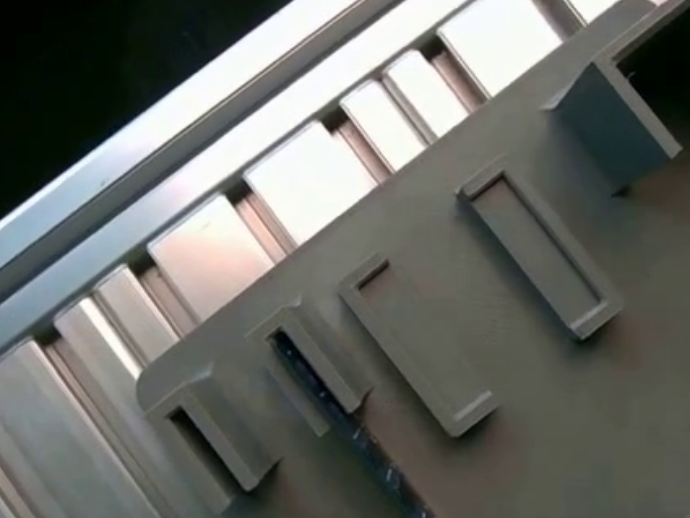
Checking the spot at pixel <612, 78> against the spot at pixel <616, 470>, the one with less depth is the spot at pixel <612, 78>.
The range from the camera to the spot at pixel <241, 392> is 20.2 cm.
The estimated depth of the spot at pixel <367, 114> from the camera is 21.3 cm.
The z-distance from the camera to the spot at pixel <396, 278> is 19.3 cm.
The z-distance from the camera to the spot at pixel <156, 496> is 20.6 cm.
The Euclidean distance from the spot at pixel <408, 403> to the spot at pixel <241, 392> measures 5.2 cm.
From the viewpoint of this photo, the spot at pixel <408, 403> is 19.7 cm away.
